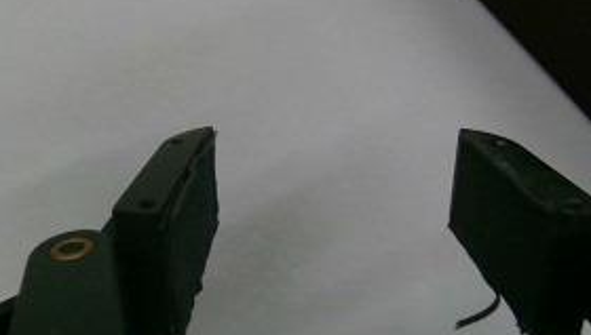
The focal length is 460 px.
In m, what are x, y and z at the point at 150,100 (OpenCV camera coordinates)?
(-0.047, -0.022, 0.147)

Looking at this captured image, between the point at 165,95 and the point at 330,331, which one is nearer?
the point at 330,331

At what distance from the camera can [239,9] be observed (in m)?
0.162

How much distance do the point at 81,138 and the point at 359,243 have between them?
0.298 feet

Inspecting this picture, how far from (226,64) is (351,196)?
0.061 m

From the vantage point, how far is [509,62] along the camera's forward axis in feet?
0.530

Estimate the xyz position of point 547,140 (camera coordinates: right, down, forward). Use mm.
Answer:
(84, -9, 152)

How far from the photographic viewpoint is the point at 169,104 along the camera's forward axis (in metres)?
0.147

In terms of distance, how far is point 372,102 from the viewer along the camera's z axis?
15.2cm

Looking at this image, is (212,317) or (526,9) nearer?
(212,317)

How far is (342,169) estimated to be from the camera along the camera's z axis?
0.143m

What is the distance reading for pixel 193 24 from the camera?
158 millimetres

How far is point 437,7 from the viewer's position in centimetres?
16.8

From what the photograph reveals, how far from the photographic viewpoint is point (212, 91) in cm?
15.0

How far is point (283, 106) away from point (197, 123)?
0.028 m

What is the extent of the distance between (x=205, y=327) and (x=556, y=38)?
0.464 ft

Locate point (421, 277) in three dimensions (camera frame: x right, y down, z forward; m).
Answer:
(0.036, 0.031, 0.134)

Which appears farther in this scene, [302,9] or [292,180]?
[302,9]

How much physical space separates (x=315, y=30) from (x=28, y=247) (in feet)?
0.371

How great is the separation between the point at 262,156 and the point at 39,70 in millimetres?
80

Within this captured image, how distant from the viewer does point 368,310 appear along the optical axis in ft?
0.426
